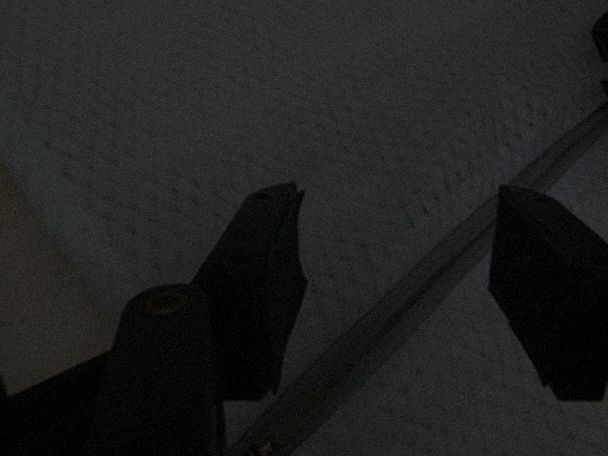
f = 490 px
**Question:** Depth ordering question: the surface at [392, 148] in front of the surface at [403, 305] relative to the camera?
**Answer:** No

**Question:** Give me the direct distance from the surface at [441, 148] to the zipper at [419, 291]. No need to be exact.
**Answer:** 6 cm

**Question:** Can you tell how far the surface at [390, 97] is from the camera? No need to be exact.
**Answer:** 19 cm

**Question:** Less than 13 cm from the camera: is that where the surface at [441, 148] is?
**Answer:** No

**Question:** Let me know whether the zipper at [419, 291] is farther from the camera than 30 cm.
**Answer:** No

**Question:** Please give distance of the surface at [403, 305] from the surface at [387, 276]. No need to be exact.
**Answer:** 1 cm

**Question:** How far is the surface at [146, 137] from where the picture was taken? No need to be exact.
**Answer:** 17 cm

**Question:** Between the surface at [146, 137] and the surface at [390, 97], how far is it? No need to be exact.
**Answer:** 9 cm

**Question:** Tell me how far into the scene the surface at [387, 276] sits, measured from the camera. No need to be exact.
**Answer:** 16 cm

